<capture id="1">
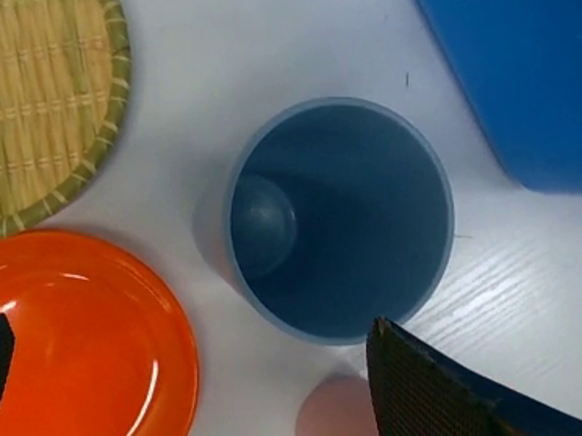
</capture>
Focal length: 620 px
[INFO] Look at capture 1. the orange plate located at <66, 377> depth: 29.6 cm.
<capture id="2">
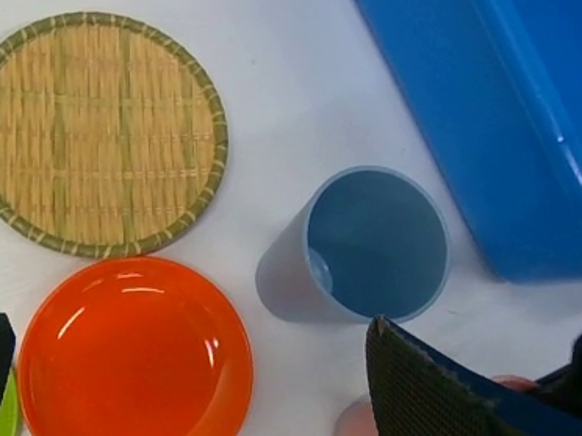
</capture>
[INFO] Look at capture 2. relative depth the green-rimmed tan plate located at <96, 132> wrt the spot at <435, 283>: 7.6 cm.
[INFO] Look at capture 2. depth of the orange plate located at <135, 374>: 38.5 cm.
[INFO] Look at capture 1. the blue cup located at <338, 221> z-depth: 30.2 cm.
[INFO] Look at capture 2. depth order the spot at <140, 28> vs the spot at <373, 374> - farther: The spot at <140, 28>.
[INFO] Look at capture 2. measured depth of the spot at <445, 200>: 51.3 cm.
